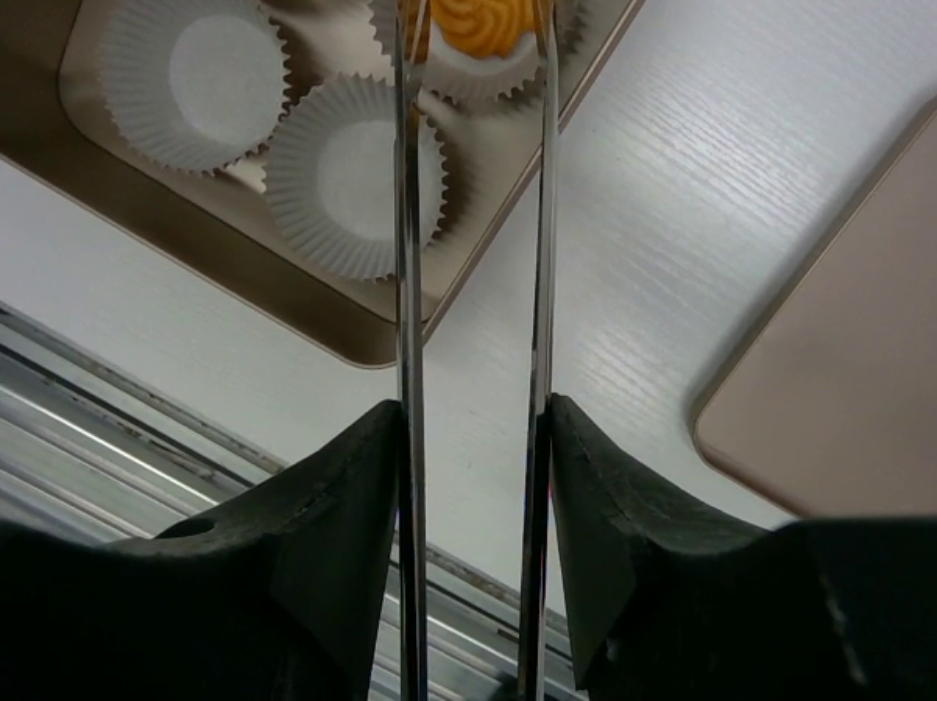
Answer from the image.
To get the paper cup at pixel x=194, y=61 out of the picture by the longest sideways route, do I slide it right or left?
Right.
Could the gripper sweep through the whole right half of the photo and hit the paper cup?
No.
